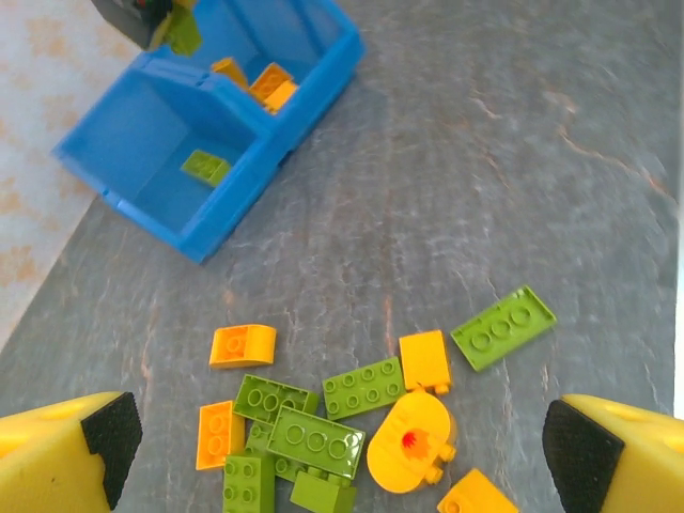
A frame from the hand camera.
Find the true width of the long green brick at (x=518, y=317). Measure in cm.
Close to 3.4 centimeters.

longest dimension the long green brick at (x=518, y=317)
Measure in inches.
Looks like 2.5 inches.

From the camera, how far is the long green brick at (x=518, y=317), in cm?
About 29.0 centimeters.

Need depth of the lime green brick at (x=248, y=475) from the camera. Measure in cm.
29.2 centimeters, roughly.

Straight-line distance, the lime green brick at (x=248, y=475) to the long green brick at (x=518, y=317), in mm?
It's about 218 millimeters.

